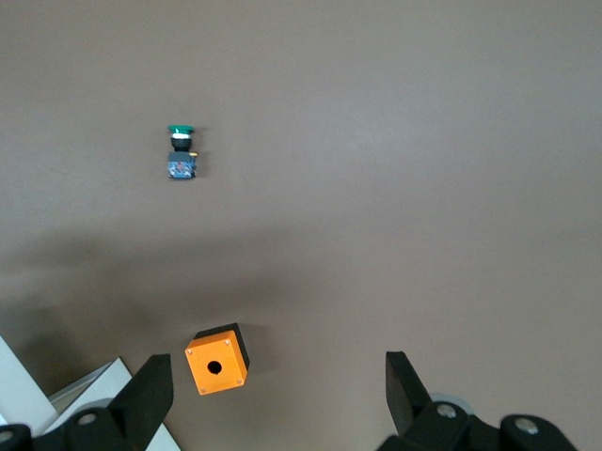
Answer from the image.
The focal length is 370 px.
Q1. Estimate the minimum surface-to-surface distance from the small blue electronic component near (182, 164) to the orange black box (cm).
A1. 24.2

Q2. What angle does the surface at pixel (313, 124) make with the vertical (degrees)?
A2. 90

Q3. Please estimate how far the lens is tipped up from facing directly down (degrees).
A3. 9

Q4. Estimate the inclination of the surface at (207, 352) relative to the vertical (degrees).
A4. 88

